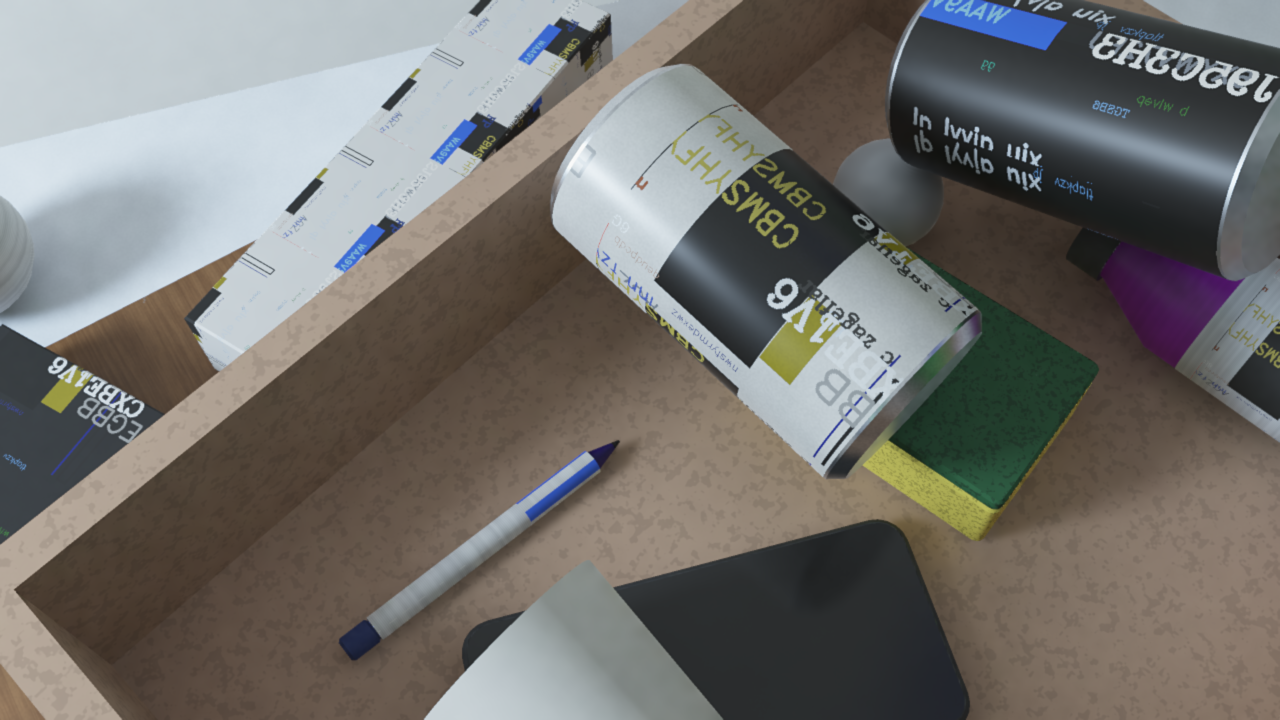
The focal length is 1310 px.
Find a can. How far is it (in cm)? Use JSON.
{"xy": [760, 267], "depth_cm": 36.3}
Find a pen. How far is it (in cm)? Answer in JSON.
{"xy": [474, 552], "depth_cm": 42.3}
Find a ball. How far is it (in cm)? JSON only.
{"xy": [892, 190], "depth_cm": 45.6}
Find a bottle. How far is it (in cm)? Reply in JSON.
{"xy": [1198, 321], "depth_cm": 42.6}
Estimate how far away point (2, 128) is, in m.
0.845
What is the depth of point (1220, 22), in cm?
54.7
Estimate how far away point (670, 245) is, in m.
0.372
